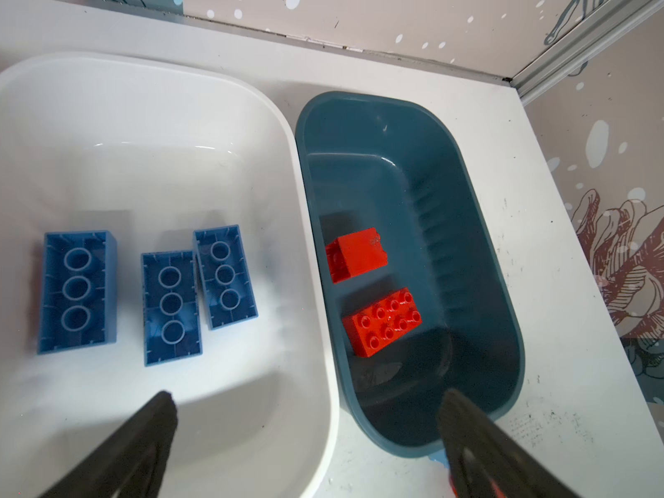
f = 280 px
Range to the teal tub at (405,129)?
27.7 centimetres
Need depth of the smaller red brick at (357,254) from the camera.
22.8 centimetres
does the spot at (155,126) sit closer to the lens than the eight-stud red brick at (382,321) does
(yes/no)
yes
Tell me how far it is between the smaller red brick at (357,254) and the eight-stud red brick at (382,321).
5.7 centimetres
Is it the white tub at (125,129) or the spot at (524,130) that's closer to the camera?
the white tub at (125,129)
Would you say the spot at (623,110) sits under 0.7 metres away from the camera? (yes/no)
yes
